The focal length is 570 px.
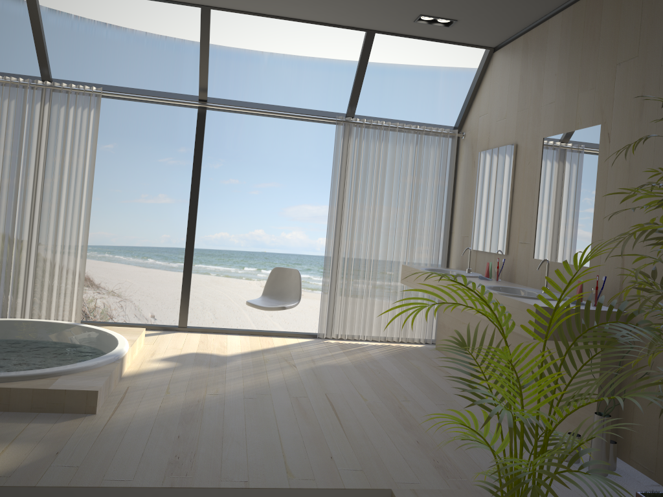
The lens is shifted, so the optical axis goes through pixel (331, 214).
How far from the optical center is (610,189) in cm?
330

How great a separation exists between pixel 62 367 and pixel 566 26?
3869mm

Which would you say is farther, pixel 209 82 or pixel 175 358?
pixel 209 82

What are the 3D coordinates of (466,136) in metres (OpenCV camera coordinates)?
(1.29, -0.75, 5.48)

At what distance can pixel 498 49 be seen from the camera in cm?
493

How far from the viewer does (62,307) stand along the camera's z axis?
4968 millimetres

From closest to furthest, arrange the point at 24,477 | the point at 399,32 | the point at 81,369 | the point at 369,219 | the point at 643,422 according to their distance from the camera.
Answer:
the point at 24,477, the point at 643,422, the point at 81,369, the point at 399,32, the point at 369,219

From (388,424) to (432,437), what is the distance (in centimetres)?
27

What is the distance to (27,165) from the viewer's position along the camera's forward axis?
488 centimetres

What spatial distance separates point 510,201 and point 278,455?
2707 mm

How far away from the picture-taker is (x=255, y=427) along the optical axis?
303 centimetres

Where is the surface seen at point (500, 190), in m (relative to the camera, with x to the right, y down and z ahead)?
(1.36, -0.19, 4.63)

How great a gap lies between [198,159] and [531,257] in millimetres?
2995

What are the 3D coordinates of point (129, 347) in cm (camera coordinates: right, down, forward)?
(-140, 93, 397)

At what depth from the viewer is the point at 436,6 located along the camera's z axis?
4199 millimetres

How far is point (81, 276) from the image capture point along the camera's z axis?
499 centimetres

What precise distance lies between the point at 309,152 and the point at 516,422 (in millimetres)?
12615

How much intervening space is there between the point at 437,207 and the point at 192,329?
8.43 ft

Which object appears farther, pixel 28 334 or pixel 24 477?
pixel 28 334

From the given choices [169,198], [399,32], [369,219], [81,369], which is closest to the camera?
[81,369]

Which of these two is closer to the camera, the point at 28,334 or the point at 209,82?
the point at 28,334

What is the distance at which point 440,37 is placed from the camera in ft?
16.0

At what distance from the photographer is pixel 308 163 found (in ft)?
51.3
